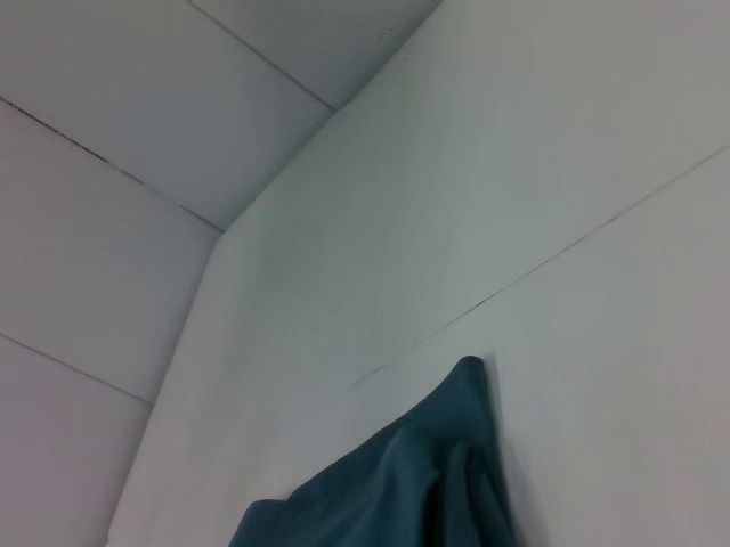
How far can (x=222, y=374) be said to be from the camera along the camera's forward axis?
88.5 centimetres

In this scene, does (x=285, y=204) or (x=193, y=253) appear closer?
(x=285, y=204)

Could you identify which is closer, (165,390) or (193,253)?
(165,390)

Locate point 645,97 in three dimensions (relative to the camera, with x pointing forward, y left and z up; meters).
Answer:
(0.457, -0.179, 0.118)

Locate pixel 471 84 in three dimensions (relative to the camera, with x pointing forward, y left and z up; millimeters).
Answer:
(707, -102, 196)

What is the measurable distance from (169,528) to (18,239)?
544mm

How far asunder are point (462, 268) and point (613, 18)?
0.23 meters

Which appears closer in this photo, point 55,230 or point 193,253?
point 55,230

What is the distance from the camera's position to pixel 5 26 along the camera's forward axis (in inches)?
40.43

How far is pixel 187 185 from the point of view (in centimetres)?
122.9

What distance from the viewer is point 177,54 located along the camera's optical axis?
1.04 metres

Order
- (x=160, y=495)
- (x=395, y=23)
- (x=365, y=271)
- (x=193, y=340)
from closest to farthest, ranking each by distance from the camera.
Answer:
(x=365, y=271) → (x=160, y=495) → (x=395, y=23) → (x=193, y=340)

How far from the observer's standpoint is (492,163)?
582mm

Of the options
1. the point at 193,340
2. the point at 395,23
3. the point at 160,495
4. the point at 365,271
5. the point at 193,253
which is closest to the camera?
the point at 365,271

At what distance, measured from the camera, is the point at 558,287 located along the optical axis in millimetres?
427

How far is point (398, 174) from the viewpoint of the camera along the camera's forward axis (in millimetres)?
743

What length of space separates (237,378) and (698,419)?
0.61 meters

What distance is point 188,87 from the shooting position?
1.07 m

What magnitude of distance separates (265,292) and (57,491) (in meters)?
0.40

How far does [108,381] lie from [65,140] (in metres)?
0.42

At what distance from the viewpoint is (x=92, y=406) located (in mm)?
1033

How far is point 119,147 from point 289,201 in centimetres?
34.4

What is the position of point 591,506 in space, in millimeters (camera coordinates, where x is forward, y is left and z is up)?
(326, -103, -108)
